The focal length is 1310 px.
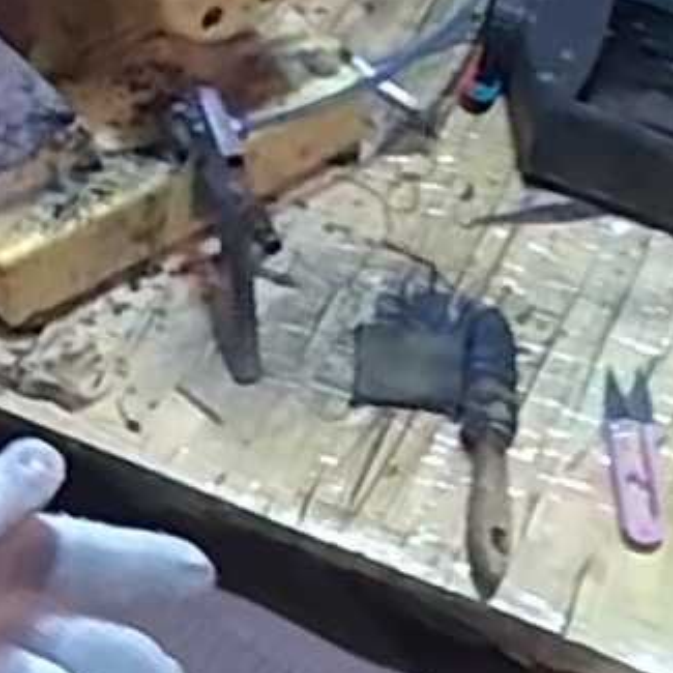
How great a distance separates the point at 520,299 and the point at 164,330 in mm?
178

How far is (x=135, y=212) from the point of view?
2.028 feet

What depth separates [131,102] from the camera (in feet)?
2.132

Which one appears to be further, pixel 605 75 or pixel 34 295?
pixel 605 75

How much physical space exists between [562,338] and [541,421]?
54 millimetres

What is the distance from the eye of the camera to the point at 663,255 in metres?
0.684

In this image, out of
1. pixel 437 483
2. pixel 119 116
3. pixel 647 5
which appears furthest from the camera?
pixel 647 5

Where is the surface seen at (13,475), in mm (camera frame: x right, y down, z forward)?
(-96, 41, 394)

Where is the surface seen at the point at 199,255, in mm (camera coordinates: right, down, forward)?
(-68, -40, 664)

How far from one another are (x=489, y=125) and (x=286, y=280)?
0.531 ft

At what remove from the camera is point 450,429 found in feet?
1.986

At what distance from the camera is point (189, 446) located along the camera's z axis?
1.965 ft

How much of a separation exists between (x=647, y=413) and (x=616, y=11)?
244 millimetres

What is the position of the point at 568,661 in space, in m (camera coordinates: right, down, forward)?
(0.099, 0.139, 0.552)

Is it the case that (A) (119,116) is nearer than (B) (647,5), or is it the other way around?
(A) (119,116)

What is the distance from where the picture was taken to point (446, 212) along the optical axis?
695 millimetres

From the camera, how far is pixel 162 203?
24.69 inches

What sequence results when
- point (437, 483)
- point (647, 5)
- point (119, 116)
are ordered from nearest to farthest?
point (437, 483) < point (119, 116) < point (647, 5)

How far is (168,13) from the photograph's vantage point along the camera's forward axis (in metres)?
0.560

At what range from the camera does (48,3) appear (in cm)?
64.0

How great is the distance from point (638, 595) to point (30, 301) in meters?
0.303

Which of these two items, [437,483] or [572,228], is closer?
[437,483]

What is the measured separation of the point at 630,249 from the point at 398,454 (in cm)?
18.3
